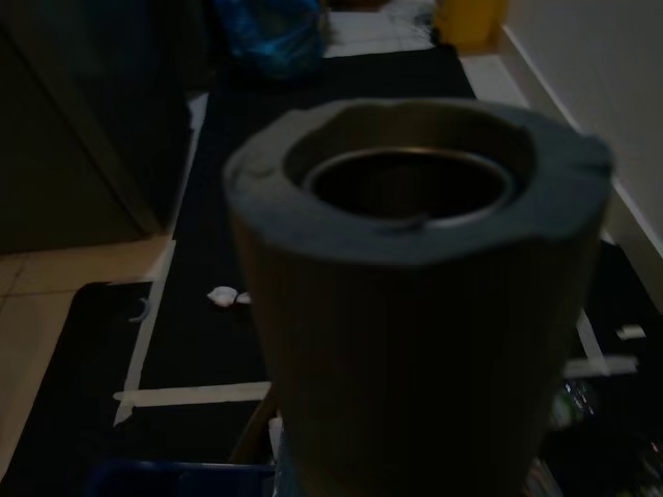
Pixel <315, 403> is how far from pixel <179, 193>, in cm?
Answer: 119 cm.
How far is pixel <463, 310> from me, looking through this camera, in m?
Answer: 0.06 m.
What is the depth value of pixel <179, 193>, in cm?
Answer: 117 cm.
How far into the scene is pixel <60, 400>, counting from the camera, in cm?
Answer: 84 cm.
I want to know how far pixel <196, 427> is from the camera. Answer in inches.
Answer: 31 in.
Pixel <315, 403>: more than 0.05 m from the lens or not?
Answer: Yes.
